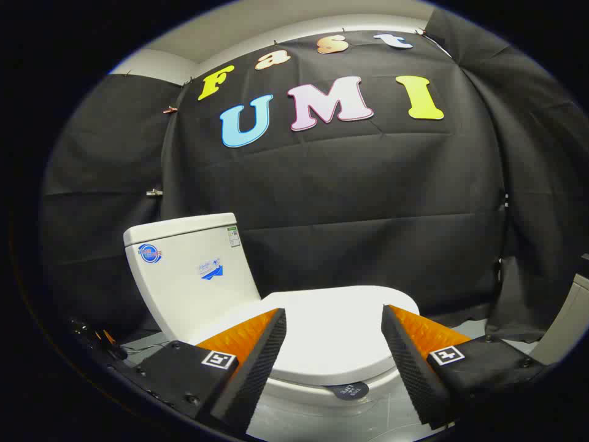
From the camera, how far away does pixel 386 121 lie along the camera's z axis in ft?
2.119

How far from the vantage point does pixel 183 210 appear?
1078 mm

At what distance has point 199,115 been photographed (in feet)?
3.299

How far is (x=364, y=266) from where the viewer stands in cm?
75.2

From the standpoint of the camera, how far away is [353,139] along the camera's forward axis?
706 millimetres

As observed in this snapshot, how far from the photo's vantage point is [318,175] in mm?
774

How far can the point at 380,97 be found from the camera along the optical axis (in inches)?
25.02

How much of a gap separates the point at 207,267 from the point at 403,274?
2.383 feet

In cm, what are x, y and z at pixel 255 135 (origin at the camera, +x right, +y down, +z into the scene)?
(-20.5, -46.5, 85.6)

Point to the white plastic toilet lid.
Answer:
(334, 334)

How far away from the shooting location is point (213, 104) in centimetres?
95.7

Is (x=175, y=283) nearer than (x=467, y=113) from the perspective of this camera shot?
Yes

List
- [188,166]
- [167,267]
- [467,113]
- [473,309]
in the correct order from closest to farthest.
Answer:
[167,267], [467,113], [473,309], [188,166]

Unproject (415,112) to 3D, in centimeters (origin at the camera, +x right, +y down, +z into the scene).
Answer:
(47.4, -53.8, 59.2)

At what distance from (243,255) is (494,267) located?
1102mm

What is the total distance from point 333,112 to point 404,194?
50.4 centimetres

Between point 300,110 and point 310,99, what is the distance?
3.02 inches

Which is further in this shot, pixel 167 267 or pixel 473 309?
pixel 473 309
